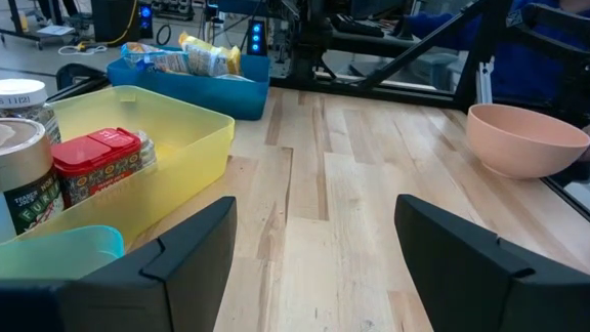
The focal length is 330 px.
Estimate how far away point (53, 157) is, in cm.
23.8
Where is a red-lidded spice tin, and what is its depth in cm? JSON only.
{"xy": [96, 158], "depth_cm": 24.8}
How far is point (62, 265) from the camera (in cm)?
19.9
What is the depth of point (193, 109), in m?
0.407
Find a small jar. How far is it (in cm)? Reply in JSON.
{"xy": [14, 96], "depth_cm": 27.6}
